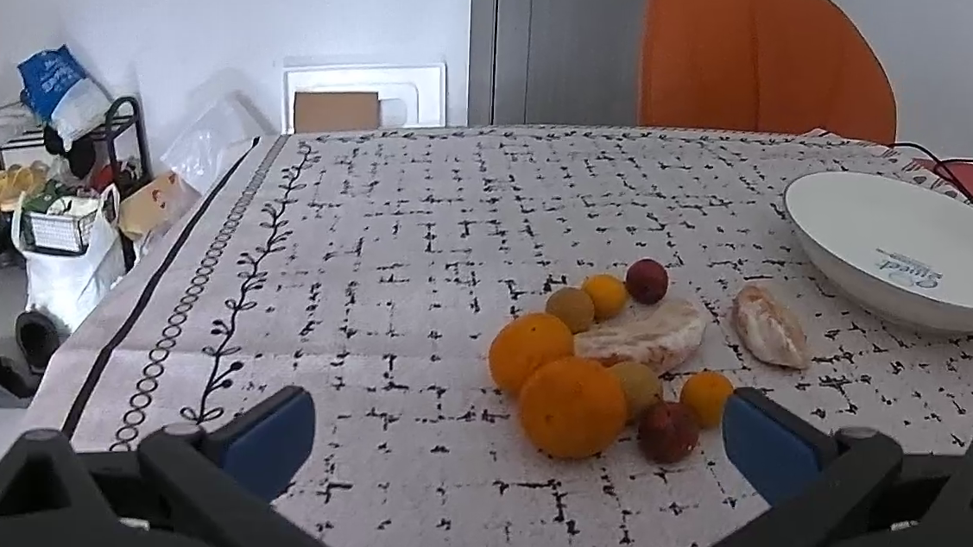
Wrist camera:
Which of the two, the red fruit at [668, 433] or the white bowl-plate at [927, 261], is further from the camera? white bowl-plate
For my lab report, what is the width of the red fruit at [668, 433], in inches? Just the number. 1.0
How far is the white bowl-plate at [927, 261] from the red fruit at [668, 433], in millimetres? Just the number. 294
